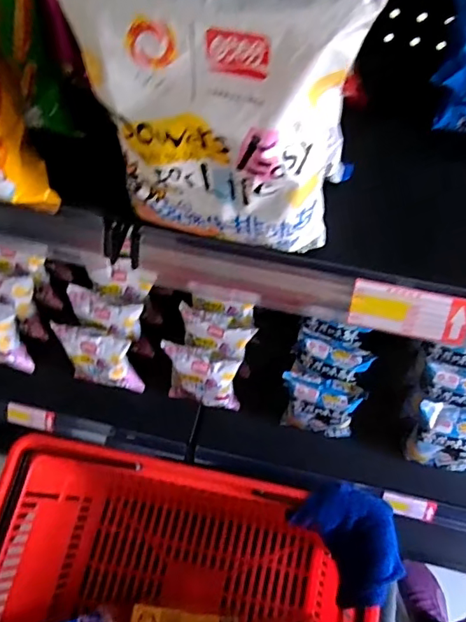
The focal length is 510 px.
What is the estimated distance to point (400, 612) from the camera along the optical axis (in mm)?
1103

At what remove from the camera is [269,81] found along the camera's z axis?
10.31 inches

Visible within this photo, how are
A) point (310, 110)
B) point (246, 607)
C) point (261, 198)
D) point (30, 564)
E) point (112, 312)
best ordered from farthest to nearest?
point (112, 312), point (246, 607), point (30, 564), point (261, 198), point (310, 110)

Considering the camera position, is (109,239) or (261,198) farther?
(109,239)

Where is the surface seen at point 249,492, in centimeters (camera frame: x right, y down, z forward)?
(2.1, 23.0, 64.6)

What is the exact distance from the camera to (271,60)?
0.255 metres

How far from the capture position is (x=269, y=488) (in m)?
0.641

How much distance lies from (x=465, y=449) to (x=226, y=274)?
574 mm

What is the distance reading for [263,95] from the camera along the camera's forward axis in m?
0.267

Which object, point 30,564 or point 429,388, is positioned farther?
point 429,388

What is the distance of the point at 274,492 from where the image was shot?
0.636 meters

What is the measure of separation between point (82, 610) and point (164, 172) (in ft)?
2.484

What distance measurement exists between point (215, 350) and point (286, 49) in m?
0.673

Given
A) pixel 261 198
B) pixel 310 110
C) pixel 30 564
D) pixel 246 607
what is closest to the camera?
pixel 310 110

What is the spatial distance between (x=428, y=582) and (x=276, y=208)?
1.110m

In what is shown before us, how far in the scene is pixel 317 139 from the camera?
0.309 m

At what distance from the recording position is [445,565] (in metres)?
1.130

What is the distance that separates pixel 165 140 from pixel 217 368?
0.579 metres

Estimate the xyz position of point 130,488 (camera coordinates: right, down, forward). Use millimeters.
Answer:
(-167, 291, 850)

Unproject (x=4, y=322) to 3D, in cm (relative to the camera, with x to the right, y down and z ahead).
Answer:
(-40.1, 2.1, 92.6)

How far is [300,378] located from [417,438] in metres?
0.216

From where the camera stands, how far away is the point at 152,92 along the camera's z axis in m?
0.288

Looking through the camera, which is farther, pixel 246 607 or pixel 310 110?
pixel 246 607
